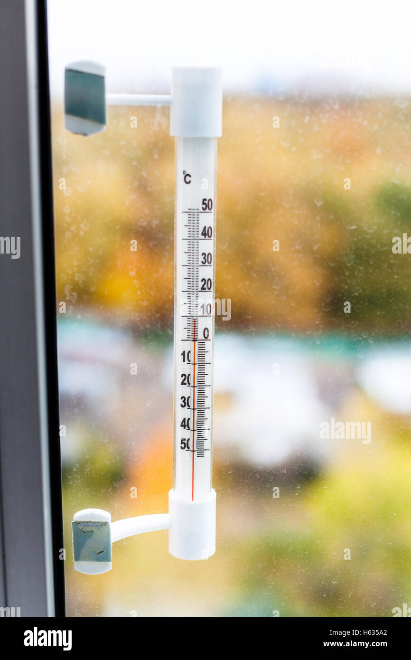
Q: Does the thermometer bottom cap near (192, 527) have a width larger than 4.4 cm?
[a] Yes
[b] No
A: b
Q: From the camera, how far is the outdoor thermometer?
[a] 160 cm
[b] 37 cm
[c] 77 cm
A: b
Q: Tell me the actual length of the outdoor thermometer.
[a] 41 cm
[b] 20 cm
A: b
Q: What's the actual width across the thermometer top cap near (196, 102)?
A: 2 cm.
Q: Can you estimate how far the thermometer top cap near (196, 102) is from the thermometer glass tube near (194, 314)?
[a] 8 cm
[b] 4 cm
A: a
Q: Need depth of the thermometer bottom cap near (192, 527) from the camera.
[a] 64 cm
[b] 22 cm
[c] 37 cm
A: c
